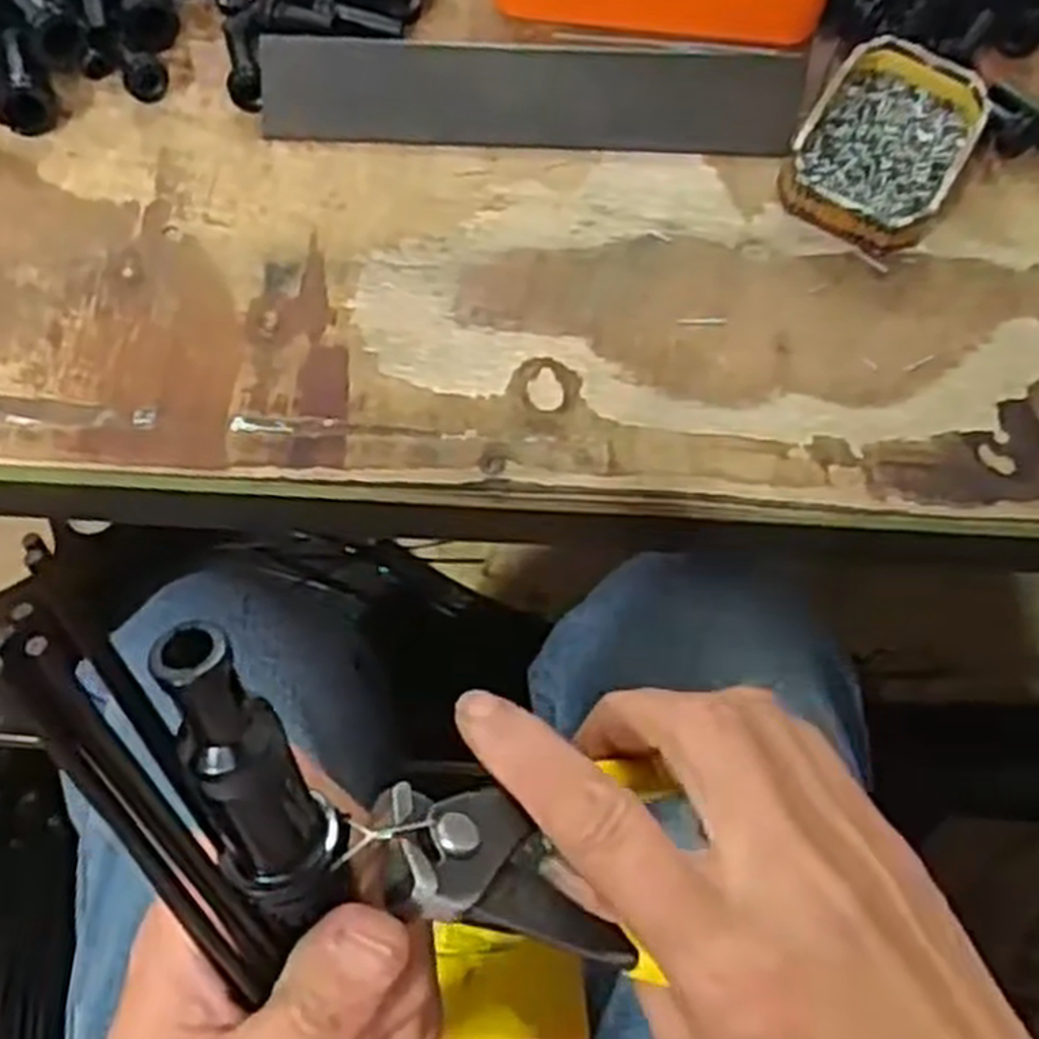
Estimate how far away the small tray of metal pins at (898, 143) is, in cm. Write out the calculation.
Edges: (929, 52), (839, 236)
True span ~ 8.3 cm
Apparent span = sqrt((929 - 839)**2 + (236 - 52)**2) = 205 px
Focal length ~ 1080 px
Depth = focal length * true span / apparent span = 1080 * 8.3 / 205 = 43.7 cm
